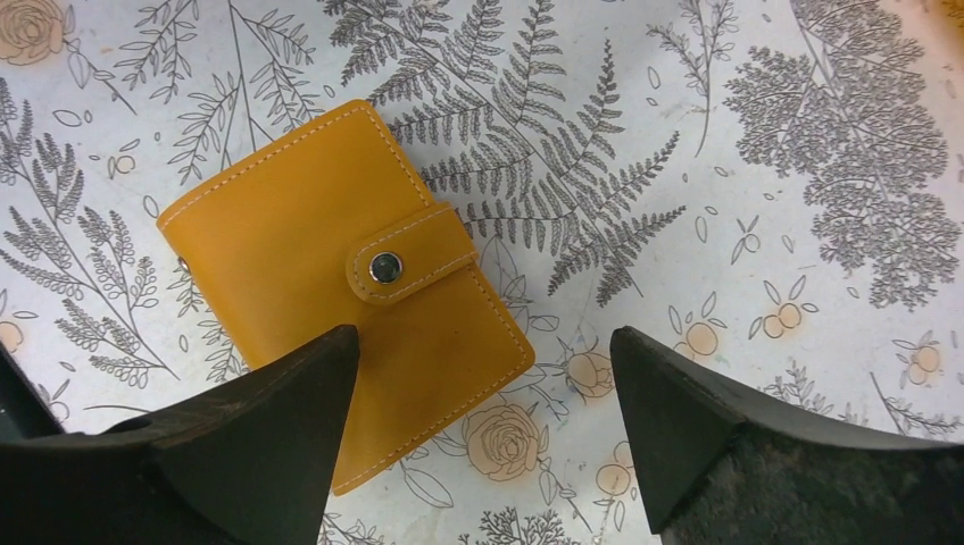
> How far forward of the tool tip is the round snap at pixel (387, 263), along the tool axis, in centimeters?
approx. 1.6 centimeters
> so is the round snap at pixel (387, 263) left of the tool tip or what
yep
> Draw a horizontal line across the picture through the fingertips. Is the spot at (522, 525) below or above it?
below
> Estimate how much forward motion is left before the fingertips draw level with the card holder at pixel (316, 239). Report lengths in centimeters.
approx. 2.3 centimeters
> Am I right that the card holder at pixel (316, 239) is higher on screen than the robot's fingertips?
yep
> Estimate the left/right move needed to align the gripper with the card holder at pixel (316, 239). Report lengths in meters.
left: 0.051 meters
